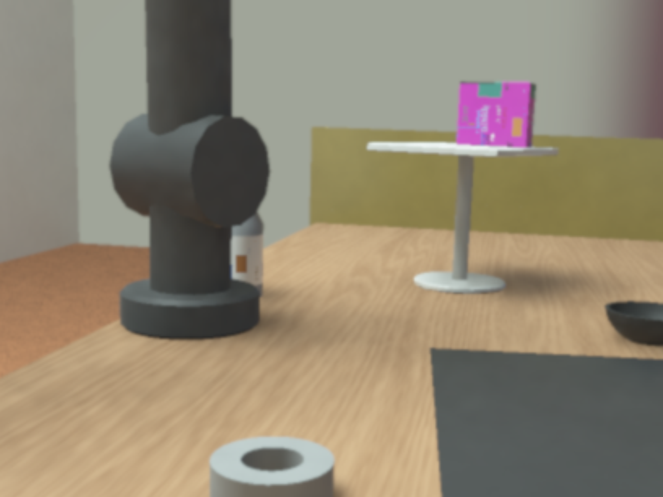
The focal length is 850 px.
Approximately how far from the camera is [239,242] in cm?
89.7

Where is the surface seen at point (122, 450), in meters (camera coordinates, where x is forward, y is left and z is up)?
(0.485, 0.118, -0.115)

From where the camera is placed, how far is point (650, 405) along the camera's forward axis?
586 mm

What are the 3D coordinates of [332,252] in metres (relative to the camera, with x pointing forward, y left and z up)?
(1.260, -0.001, -0.006)

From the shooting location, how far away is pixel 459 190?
1002 millimetres

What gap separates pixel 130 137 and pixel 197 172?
0.290 feet

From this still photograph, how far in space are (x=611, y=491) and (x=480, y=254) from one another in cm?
85.9

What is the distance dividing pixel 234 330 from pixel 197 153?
157 millimetres

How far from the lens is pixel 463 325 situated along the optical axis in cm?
81.5

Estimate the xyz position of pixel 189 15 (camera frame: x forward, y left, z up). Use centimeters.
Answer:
(71.5, 11.7, 19.2)

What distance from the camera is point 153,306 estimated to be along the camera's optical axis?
72.9cm

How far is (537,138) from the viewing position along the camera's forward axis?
152.7cm

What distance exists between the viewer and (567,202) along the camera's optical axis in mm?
1531

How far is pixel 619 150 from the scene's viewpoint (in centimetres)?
150.1

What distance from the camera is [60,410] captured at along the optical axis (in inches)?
21.68
